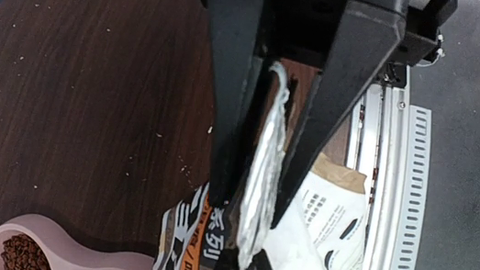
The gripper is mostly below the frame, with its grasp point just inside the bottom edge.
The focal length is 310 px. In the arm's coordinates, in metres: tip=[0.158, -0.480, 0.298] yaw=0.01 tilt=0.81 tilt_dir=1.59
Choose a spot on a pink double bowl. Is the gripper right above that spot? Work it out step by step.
Pink double bowl: at (79, 267)
Where the gripper would land: (243, 233)
Gap right in the picture ≈ -0.191 m
Gap up in the picture ≈ -0.055 m
Picture right, in the arm's axes = (cos(yaw), sin(yaw)) = (cos(0.01), sin(0.01)) = (1.000, 0.010)
Picture up, in the arm's axes = (-sin(yaw), cos(yaw)) = (-0.010, 1.000)
Move = gap right · picture right + gap up · picture up = -0.191 · (1.000, 0.010) + (-0.055) · (-0.010, 1.000) = (-0.190, -0.057) m
Goal = tip + move = (0.158, -0.480) + (-0.190, -0.057) = (-0.032, -0.537) m
Distance to move = √((-0.190)² + (-0.057)²) = 0.198 m
Lined up (within 0.02 m)? 0.198 ≥ 0.02, so no
